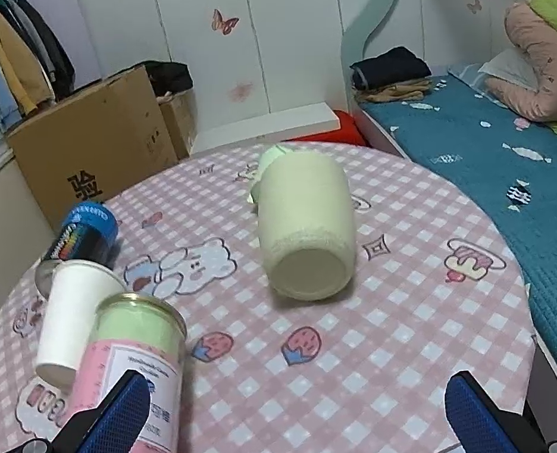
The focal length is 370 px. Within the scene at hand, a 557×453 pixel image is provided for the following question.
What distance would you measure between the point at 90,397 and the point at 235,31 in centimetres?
164.7

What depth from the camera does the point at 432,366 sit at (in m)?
0.200

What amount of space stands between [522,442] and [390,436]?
127 millimetres

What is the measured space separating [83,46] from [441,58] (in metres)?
1.694

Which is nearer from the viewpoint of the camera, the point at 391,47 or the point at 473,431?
the point at 473,431

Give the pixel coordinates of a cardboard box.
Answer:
[97, 152]

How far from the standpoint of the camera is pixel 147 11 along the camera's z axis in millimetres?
1379

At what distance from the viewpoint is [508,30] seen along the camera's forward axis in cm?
116.9

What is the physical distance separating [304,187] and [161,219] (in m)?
0.229

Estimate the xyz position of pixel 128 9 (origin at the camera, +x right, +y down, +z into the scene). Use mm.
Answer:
(-676, -1003, 1357)

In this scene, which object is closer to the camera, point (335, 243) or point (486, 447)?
point (486, 447)

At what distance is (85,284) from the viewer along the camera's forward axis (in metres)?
0.251

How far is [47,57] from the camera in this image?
3.946 feet

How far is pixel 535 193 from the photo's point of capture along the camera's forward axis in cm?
75.9

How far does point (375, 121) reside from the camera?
135.9cm

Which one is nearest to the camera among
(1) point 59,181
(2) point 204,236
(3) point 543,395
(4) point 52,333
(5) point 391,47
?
(4) point 52,333

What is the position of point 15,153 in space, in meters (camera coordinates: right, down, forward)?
(-0.859, -0.268, 0.963)

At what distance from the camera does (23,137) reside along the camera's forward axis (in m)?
0.937
